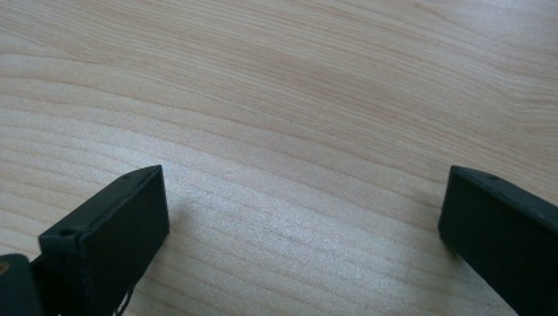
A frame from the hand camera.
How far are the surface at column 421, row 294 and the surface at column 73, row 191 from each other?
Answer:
12.4cm
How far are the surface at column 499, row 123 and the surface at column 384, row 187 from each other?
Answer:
5.9cm
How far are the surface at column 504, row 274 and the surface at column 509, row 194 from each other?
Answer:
1.8cm
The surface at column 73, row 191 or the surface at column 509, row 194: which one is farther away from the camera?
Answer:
the surface at column 73, row 191
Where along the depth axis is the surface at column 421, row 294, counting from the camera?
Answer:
8.9cm
